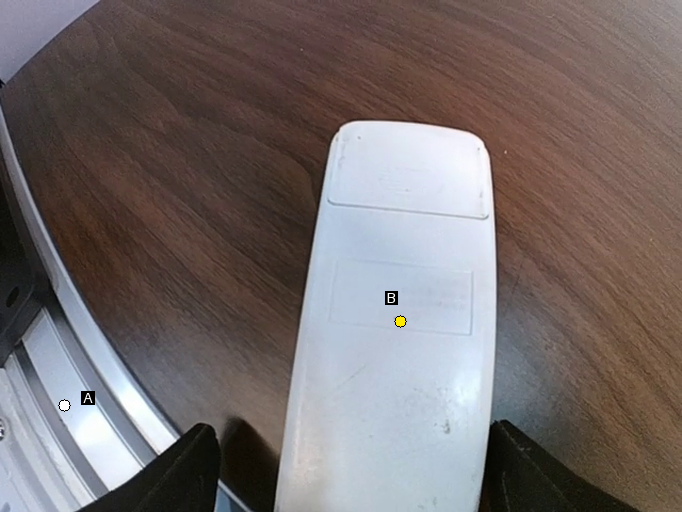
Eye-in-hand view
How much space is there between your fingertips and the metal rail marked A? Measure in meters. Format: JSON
{"estimate_m": 0.112}
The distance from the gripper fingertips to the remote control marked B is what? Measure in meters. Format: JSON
{"estimate_m": 0.039}
